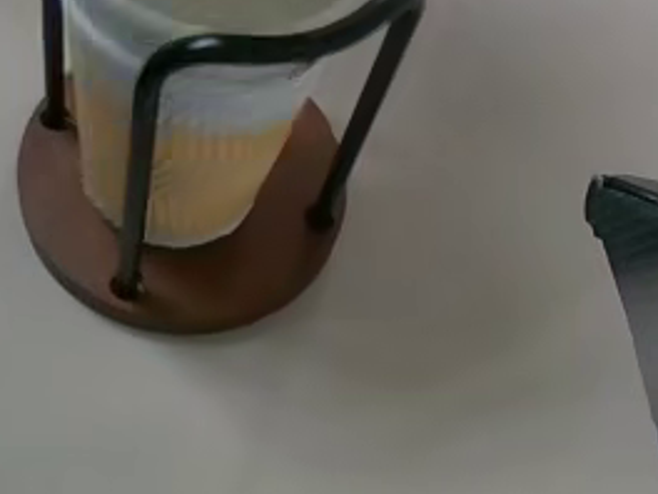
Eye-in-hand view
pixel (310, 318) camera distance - 30.0 cm
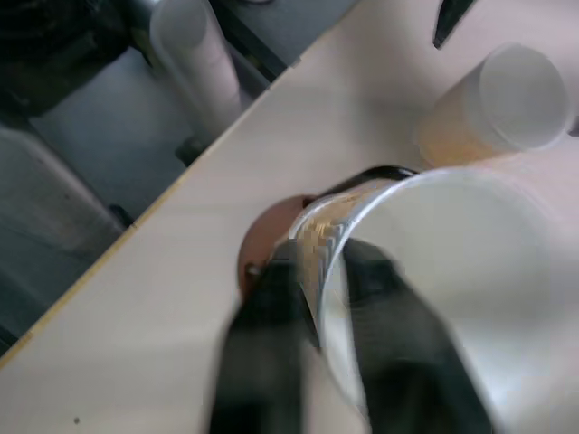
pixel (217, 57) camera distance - 45.6 cm
